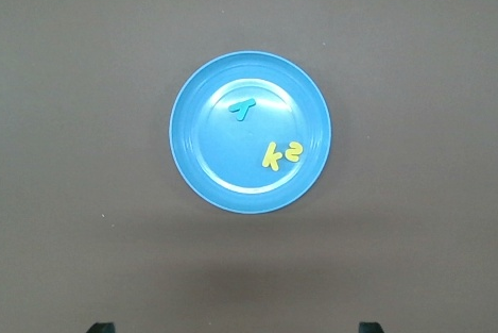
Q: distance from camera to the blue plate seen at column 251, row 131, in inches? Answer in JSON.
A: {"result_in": 20.5}
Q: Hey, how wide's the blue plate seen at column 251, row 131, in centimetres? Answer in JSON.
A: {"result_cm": 19.7}
